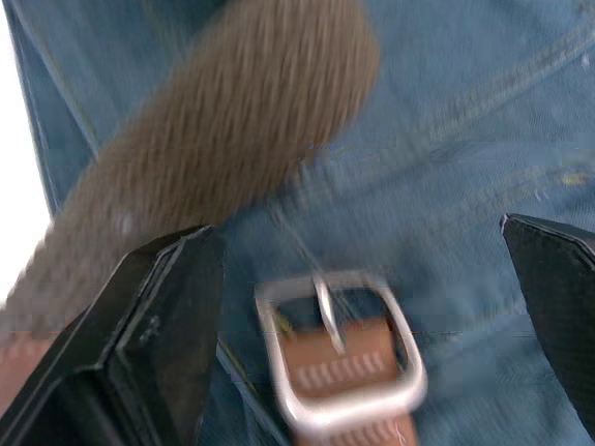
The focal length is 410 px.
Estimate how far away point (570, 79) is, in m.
0.20
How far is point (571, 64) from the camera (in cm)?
20.4
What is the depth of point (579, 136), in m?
0.18
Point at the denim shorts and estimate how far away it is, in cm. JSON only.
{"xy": [514, 100], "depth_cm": 19.0}
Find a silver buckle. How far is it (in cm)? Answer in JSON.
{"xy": [349, 411], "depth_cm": 11.1}
